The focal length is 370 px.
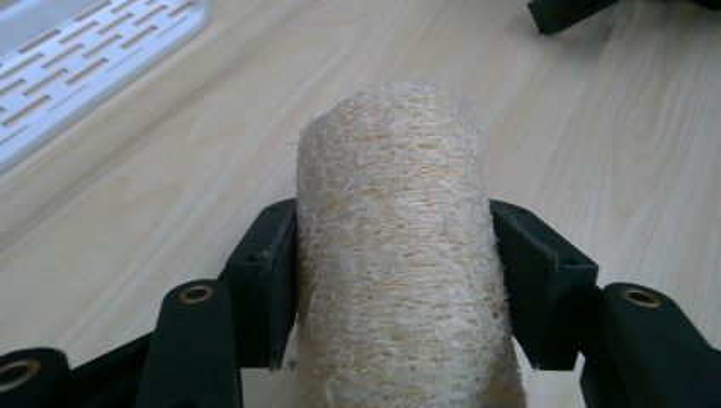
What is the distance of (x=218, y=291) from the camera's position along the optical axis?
0.066 m

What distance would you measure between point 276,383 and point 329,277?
73 mm

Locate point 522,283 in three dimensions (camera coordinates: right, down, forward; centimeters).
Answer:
(3.4, 1.6, 7.6)

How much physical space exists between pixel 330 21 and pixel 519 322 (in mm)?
195

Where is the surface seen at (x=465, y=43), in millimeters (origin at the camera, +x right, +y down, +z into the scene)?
(60, -93, 211)

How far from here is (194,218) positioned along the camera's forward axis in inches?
5.88

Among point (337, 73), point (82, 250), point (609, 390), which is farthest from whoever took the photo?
point (337, 73)

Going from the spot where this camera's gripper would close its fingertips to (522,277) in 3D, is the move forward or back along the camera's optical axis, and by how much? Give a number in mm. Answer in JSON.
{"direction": "back", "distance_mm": 37}

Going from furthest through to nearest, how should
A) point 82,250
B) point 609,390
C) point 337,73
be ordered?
1. point 337,73
2. point 82,250
3. point 609,390

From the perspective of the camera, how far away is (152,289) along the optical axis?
5.31 inches

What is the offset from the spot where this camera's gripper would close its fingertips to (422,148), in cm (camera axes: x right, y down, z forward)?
(0.2, -1.8, -4.6)

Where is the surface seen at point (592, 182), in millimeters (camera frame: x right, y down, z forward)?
(108, -10, 170)

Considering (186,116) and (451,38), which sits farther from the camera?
(451,38)

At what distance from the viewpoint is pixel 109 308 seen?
13.1 centimetres

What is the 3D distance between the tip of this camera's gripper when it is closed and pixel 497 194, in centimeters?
7.3

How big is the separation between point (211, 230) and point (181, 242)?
0.012 m

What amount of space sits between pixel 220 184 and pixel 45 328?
3.05 inches

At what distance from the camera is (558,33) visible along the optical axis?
22.0 cm

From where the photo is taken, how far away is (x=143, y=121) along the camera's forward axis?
0.560 feet

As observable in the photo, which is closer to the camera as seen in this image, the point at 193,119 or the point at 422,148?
the point at 422,148

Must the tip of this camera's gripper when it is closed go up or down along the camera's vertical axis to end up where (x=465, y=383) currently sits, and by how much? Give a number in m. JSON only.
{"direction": "down", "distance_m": 0.019}

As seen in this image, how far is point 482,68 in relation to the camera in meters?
0.202

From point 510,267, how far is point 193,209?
124 millimetres

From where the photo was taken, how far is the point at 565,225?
0.521 ft

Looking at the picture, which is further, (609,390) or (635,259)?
(635,259)

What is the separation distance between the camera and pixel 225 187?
0.157 m

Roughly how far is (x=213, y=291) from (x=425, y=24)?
0.671ft
